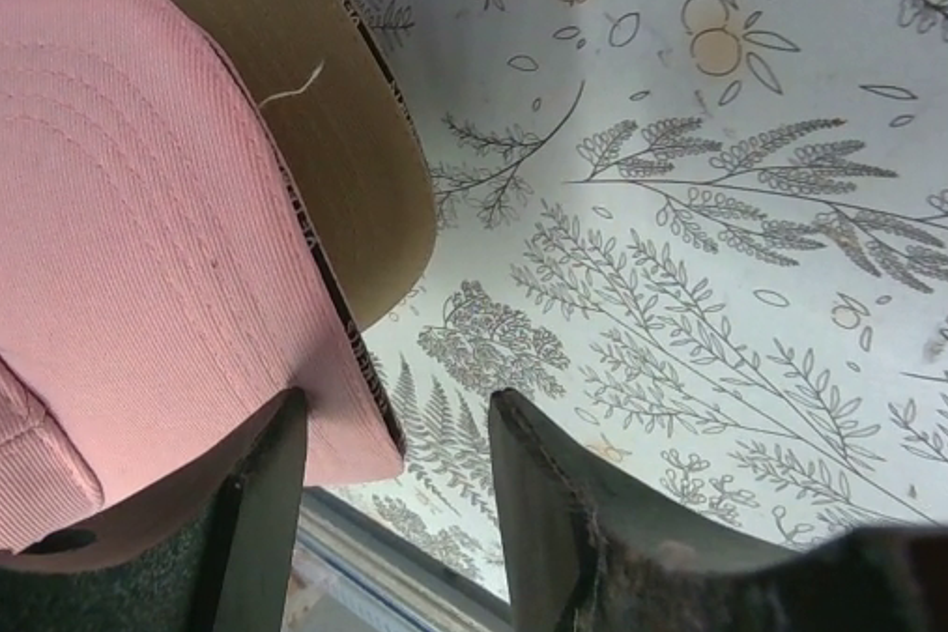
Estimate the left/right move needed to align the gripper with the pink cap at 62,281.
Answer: Left by 6.5 centimeters.
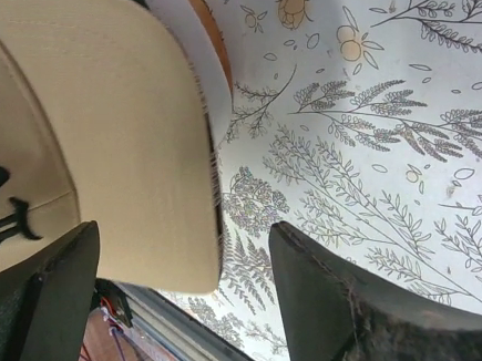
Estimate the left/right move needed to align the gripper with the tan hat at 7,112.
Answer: Left by 7.4 centimeters.
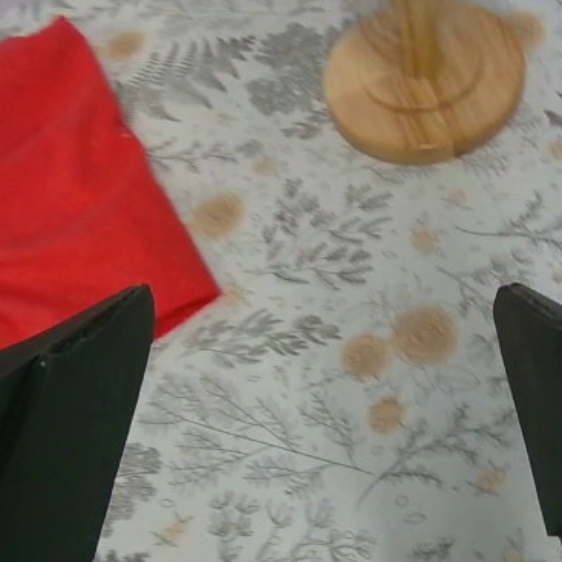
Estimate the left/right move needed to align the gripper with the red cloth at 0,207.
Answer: Left by 26.1 centimeters.
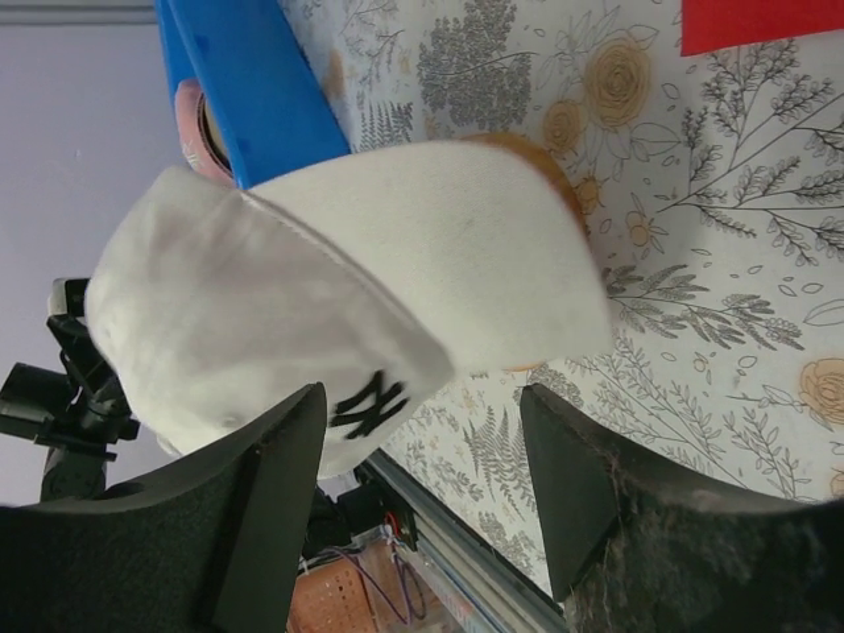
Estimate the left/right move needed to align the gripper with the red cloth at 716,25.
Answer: Right by 10.8 centimeters.
